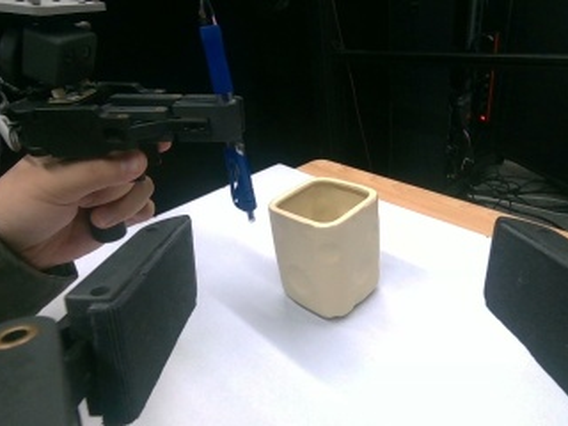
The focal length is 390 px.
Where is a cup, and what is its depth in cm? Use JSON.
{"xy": [329, 249], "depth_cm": 32.1}
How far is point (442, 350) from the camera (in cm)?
32.3
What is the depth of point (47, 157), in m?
0.240
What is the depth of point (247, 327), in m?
0.371
